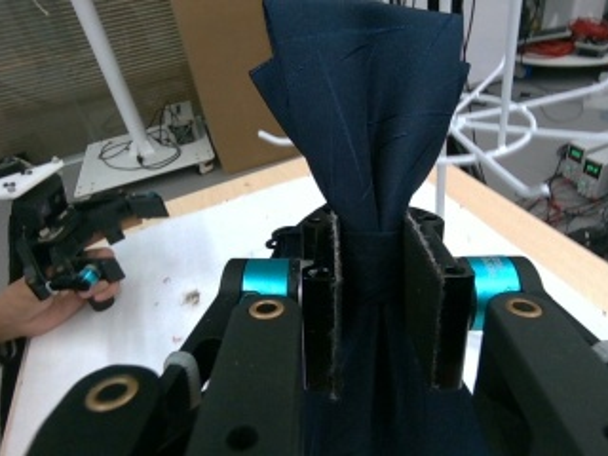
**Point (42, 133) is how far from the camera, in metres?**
2.45

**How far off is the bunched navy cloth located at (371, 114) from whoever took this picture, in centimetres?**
10

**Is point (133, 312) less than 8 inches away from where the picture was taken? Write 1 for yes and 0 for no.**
0

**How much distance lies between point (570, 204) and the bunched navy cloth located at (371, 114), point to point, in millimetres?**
1675

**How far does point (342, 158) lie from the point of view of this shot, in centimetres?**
10

